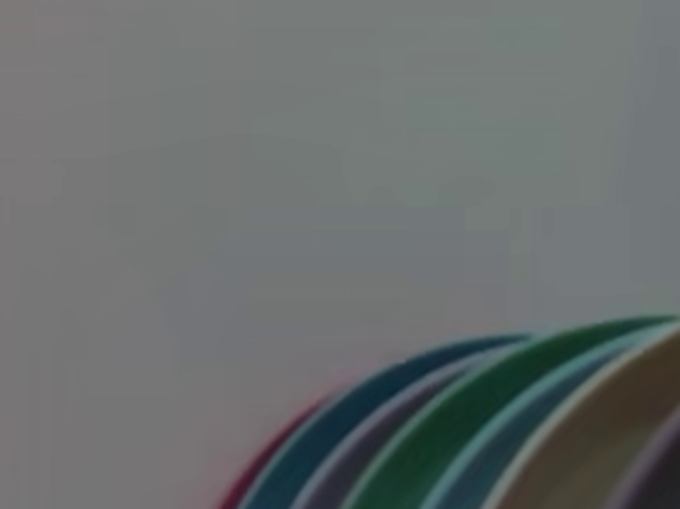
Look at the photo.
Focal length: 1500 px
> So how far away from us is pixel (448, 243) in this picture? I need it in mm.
438 mm or so.
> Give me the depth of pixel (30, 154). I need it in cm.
Roughly 44.0 cm from the viewpoint.
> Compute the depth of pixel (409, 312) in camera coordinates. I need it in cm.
It's about 43.5 cm away.
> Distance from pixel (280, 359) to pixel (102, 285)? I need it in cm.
5.6 cm
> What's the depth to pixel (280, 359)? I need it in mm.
Looks like 431 mm.
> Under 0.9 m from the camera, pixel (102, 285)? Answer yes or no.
Yes.
